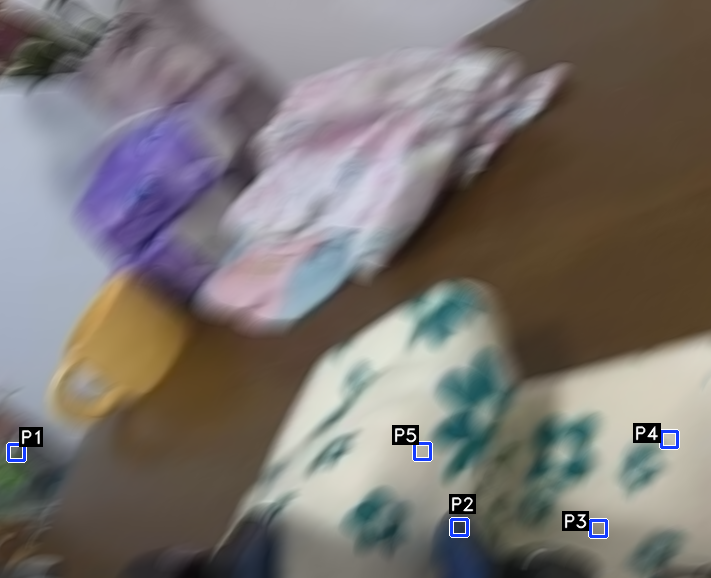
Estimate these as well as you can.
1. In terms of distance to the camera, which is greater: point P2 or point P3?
Point P3.
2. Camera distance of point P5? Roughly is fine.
6 inches.
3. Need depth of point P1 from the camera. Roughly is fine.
66 inches.
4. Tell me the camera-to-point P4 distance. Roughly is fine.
7 inches.
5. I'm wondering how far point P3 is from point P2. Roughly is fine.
3 inches.
